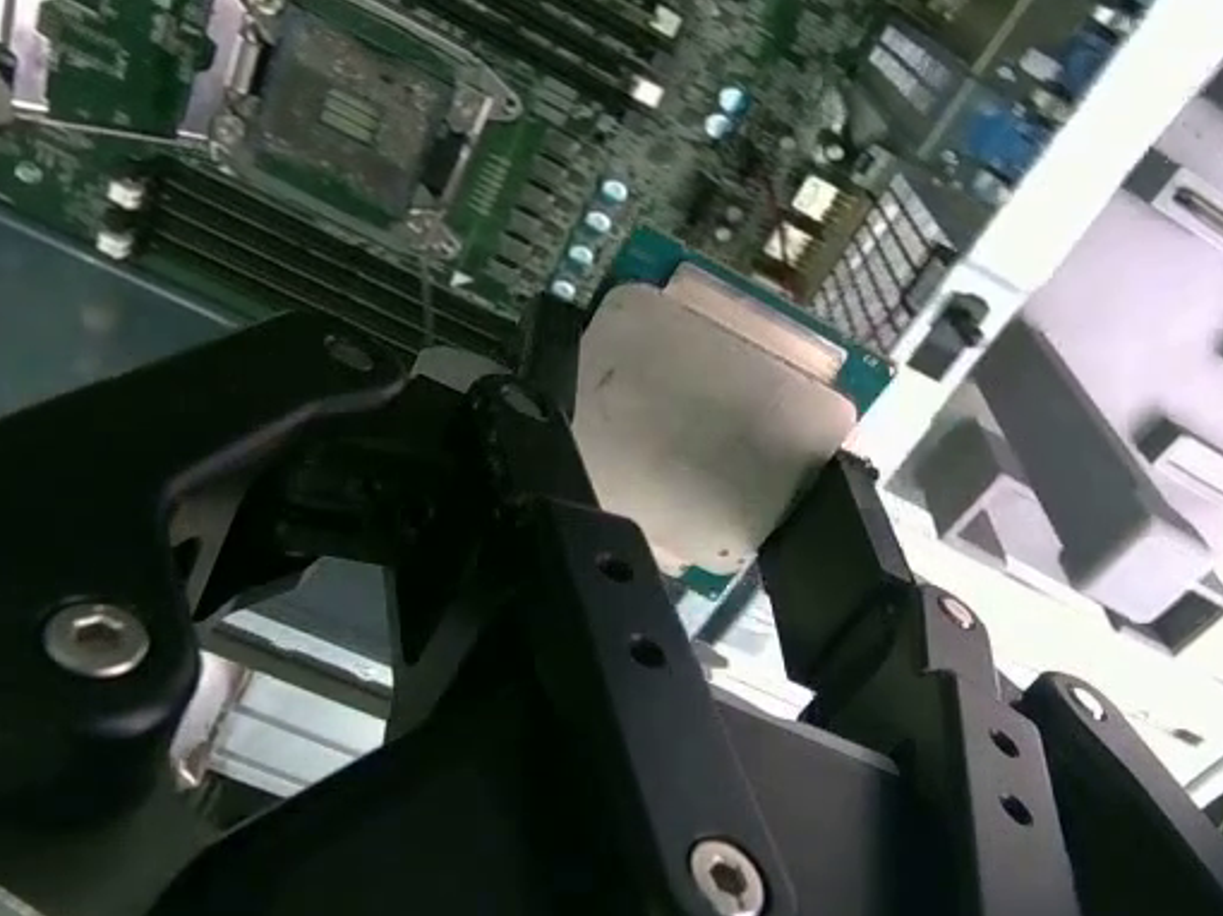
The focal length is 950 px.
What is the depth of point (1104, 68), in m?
0.169
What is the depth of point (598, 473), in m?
0.152
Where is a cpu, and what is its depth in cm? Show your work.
Location: (708, 428)
Edge pixels: (584, 327), (805, 488)
Apparent size = √((805 - 584)² + (488 - 327)²) = 273 px
Physical size ≈ 4.3 cm
Distance from the camera = focal length × physical size / apparent size = 950 × 4.3 / 273 = 15.0 cm
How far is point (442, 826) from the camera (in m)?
0.067
